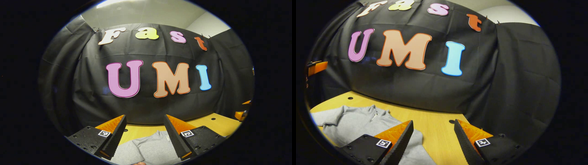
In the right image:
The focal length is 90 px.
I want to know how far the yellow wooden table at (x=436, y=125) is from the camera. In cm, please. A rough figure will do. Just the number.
49
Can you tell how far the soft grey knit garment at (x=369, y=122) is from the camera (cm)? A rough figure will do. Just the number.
30
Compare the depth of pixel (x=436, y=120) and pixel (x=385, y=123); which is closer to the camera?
pixel (x=385, y=123)
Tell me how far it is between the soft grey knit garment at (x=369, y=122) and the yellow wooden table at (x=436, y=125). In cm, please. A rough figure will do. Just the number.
42
